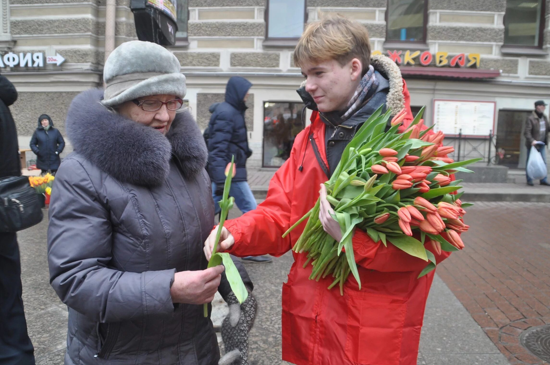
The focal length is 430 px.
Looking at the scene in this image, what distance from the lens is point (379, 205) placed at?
1.45 meters

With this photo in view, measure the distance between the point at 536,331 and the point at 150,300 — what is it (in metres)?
3.36

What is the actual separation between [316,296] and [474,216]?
6534 mm

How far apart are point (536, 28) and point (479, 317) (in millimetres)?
11889

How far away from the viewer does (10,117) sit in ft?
8.49

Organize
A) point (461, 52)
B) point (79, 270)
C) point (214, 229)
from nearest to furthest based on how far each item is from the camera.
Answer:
1. point (79, 270)
2. point (214, 229)
3. point (461, 52)

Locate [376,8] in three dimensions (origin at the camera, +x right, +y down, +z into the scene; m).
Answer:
(2.75, -4.75, 11.78)

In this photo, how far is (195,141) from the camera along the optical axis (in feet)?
5.44

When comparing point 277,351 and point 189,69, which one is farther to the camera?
point 189,69

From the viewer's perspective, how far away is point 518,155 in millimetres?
12698

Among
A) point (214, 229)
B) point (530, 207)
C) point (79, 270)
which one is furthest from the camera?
point (530, 207)

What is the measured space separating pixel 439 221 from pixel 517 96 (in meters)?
12.6

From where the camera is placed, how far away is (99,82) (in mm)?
12448

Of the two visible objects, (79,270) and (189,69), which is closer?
(79,270)

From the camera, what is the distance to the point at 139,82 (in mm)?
1477

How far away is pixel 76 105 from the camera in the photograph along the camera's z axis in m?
1.51

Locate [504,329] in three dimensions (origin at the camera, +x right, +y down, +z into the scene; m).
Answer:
(1.83, 1.18, 3.47)

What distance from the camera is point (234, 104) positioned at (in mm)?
5181

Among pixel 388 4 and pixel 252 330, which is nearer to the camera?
pixel 252 330

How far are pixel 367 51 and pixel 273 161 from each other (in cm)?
1108

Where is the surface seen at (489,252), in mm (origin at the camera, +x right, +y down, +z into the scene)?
(2657, 872, 5396)

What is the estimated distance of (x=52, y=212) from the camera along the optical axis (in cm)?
136

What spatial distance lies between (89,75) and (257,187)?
6.47 meters
